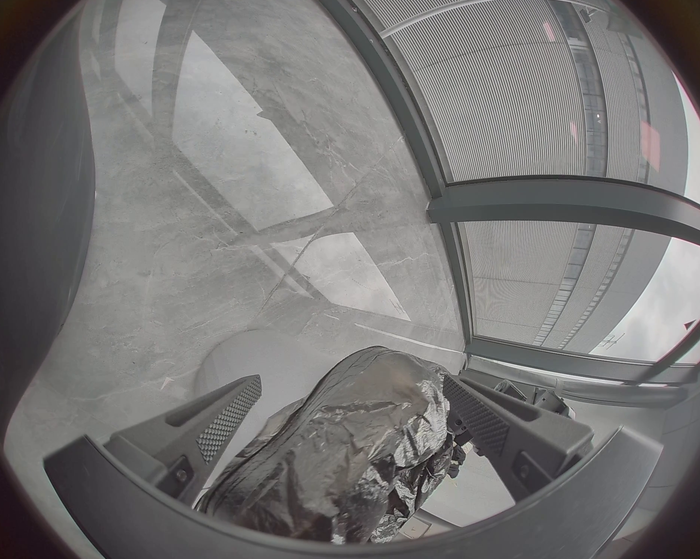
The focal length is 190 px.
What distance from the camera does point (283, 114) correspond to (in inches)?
9.90

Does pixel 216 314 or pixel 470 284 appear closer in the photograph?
pixel 216 314

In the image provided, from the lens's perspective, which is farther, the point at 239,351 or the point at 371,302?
the point at 371,302

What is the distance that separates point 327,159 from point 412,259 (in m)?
0.397

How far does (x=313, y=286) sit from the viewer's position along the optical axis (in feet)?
1.097

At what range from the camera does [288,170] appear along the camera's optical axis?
0.278m

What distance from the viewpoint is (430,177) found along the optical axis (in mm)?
622

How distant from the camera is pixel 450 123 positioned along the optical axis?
499 millimetres

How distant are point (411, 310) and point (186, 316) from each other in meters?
0.590

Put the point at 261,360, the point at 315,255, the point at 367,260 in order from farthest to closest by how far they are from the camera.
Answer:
the point at 367,260 → the point at 315,255 → the point at 261,360

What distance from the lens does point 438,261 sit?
2.552ft

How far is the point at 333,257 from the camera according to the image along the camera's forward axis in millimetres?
362

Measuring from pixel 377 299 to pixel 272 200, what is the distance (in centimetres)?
32.2

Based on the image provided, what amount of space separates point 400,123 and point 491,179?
1.265 feet

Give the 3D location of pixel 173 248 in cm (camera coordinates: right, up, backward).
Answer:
(-20.9, 3.8, -17.8)

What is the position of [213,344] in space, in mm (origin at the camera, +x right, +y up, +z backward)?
(-183, -87, -220)

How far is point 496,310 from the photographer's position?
113.7 centimetres

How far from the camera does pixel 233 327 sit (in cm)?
24.0

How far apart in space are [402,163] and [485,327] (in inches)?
57.45

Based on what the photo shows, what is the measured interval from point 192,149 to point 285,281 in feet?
0.748

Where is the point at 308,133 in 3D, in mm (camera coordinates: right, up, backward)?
(-73, 260, -292)

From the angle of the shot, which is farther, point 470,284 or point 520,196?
point 470,284

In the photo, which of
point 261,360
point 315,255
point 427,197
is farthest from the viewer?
point 427,197
